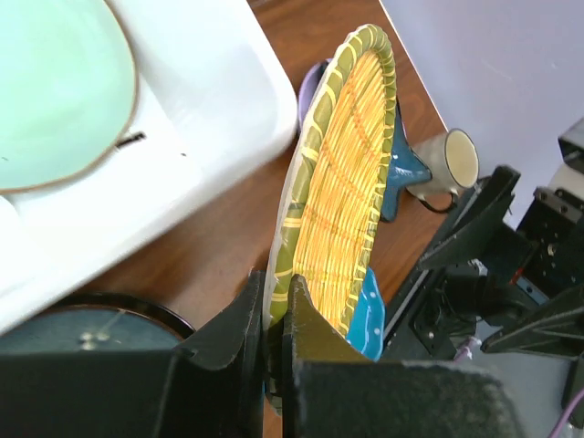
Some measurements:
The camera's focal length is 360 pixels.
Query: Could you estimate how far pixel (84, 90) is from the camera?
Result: roughly 11.2 in
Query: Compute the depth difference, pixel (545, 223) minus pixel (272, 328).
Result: roughly 8.7 in
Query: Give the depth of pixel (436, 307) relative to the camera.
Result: roughly 21.6 in
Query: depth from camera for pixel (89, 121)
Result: roughly 11.1 in
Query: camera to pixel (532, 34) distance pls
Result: roughly 21.7 in
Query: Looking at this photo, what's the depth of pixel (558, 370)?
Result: roughly 30.4 in
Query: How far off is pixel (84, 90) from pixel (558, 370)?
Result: roughly 39.0 in
